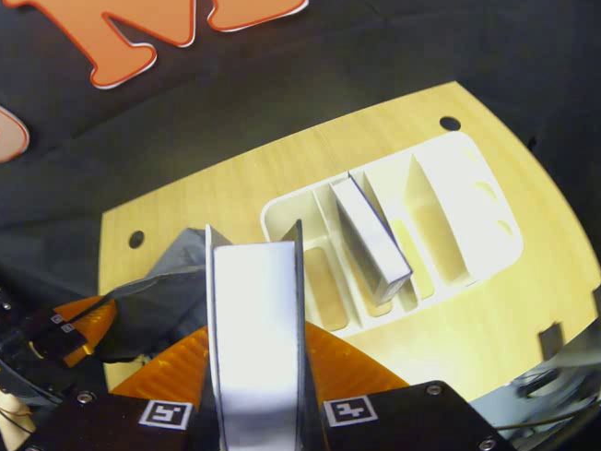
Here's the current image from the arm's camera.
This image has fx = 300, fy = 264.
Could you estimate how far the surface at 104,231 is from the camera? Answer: Approximately 30 inches.
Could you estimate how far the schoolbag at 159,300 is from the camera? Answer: Approximately 14 inches.
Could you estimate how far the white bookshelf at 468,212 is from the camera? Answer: Approximately 16 inches.
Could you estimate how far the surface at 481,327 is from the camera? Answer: Approximately 18 inches.
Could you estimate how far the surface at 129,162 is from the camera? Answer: Approximately 22 inches.
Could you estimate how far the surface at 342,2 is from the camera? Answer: Approximately 13 inches.
